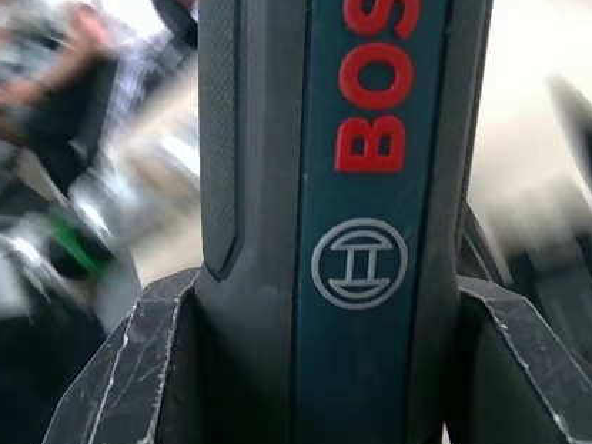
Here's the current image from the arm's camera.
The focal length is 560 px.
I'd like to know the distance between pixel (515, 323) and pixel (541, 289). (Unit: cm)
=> roughly 15.9 centimetres
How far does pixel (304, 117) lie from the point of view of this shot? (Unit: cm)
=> roughly 6.0 centimetres
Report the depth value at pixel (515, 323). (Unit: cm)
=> roughly 7.0 centimetres
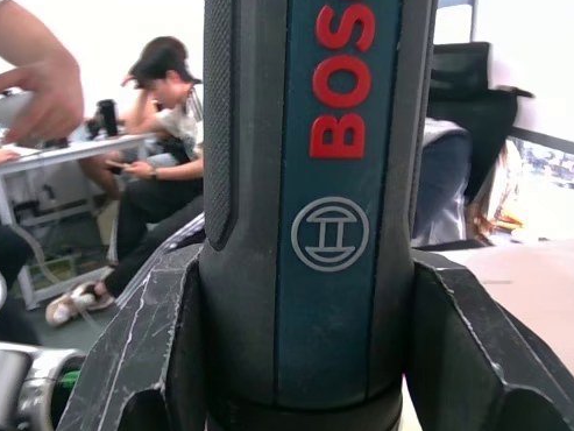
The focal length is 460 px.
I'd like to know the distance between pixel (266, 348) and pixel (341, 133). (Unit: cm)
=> roughly 3.5 centimetres
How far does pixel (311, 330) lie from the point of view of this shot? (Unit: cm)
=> roughly 7.2 centimetres
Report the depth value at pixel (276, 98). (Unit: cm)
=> roughly 6.1 centimetres
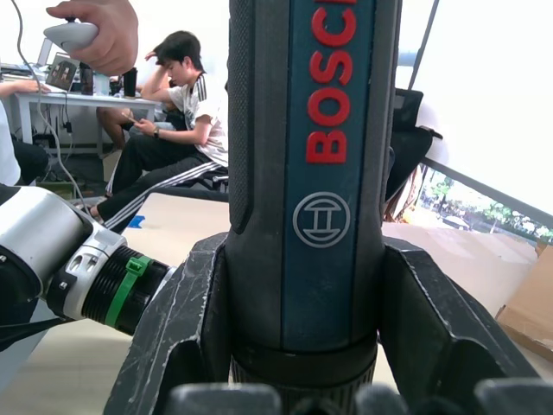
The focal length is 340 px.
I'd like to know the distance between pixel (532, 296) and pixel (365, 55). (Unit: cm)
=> roughly 55.2 centimetres
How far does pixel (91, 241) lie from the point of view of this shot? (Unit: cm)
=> roughly 24.4 centimetres
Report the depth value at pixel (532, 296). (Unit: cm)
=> roughly 46.8 centimetres
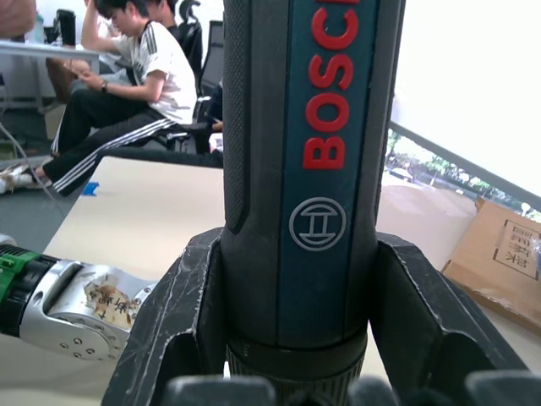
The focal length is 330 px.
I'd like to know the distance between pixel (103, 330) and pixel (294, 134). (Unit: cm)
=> roughly 22.3 centimetres
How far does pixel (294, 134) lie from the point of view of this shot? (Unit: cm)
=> roughly 6.2 centimetres
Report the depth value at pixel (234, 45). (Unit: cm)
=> roughly 6.2 centimetres
